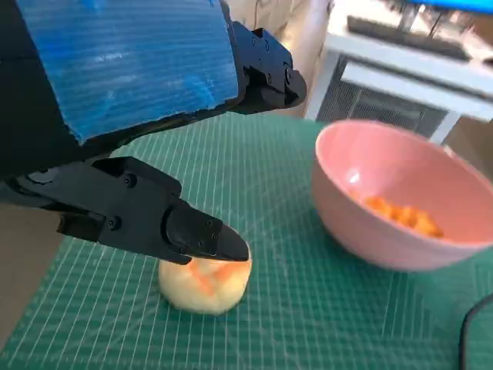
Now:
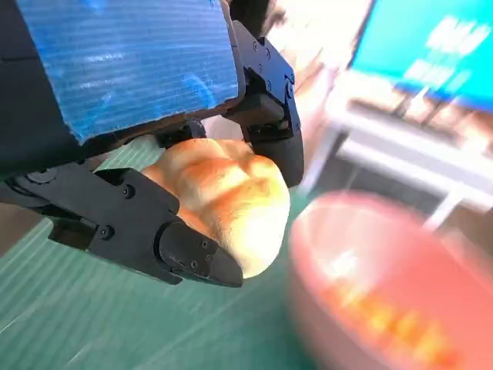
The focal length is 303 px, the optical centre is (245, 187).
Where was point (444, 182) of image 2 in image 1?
[445, 99]
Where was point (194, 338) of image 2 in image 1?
[247, 239]
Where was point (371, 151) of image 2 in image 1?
[373, 75]
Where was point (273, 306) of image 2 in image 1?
[302, 214]
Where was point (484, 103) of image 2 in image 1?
out of view
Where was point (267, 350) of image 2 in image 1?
[303, 243]
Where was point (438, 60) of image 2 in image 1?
out of view
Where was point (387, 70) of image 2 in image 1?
out of view
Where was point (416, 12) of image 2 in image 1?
out of view
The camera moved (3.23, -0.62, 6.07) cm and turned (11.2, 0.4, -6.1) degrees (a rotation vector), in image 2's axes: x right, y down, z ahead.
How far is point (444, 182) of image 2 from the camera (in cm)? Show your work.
Same point in image 1: (445, 99)
Lens distortion: small
Without the rotation = (445, 99) rotated by (-11.2, -0.4, 6.1) degrees = (441, 181)
Disparity in x = 441 - 444 = -3 px, too small to triangulate
Depth: about 101.2 cm
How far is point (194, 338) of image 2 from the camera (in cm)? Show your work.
Same point in image 1: (247, 239)
Lens distortion: small
Without the rotation = (247, 239) rotated by (-11.2, -0.4, 6.1) degrees = (236, 303)
Disparity in x = 236 - 194 = 42 px
Pixels from centre = 236 - 245 = -9 px
Depth = (focal length * move right - pixels from centre * move ahead) / disparity = (303 * 3.23 - (-9) * 6.07) / 42 = (978.69 - (-54.63)) / 42 = 1033.32 / 42 = 24.6 cm
